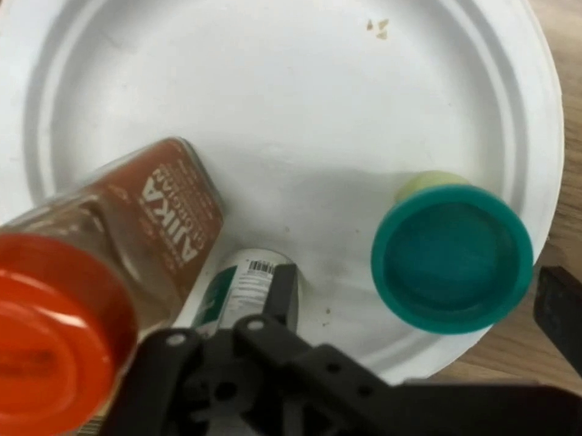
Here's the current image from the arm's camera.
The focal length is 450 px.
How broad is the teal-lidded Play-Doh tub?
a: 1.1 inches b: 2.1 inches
b
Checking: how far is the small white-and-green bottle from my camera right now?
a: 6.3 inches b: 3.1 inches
a
